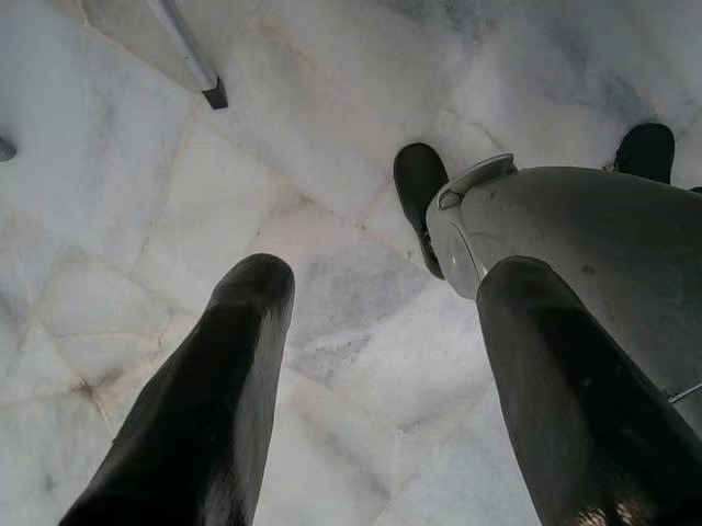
What depth would a depth sensor at the camera report for the pale marble floor seen at (166, 219)? Measure in meters. Reply in plain English.
Measured from the camera, the pale marble floor seen at (166, 219) is 0.626 m away.

i need the depth for the spot at pixel (591, 78)
Measure in meters. Reply in plain English.
The distance from the camera to the spot at pixel (591, 78) is 0.556 m.

Am I right that the spot at pixel (456, 480) is closer to the camera than the spot at pixel (505, 401), or not?
nope

Estimate how far from the lens the spot at pixel (123, 59) is. Measure in meters. Reply in plain English.
The spot at pixel (123, 59) has a depth from the camera of 0.568 m.

